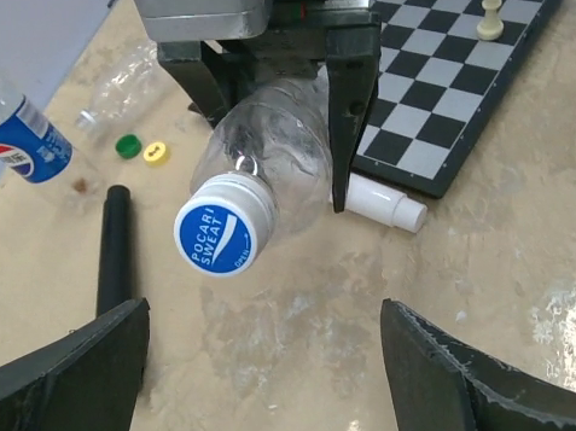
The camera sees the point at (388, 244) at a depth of 0.411 metres.
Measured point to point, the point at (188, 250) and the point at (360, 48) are 0.107 metres apart.
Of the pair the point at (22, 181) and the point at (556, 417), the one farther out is the point at (22, 181).
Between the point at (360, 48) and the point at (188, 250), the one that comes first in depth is the point at (188, 250).
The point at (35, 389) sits 0.081 metres from the camera.
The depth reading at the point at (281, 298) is 0.410 metres.
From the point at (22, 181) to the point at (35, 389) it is 0.613 metres.
